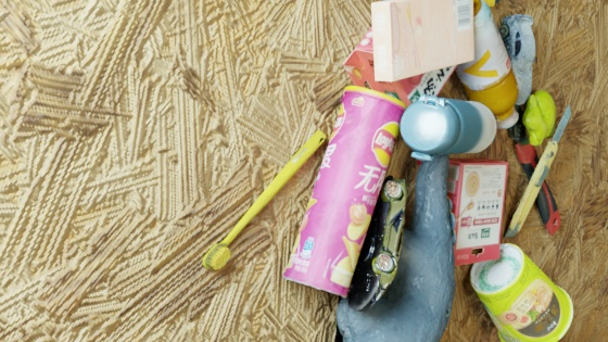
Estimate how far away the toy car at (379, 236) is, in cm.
106.2
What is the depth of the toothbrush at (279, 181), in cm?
99.1
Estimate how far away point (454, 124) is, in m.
1.082
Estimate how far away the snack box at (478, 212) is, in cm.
125.6
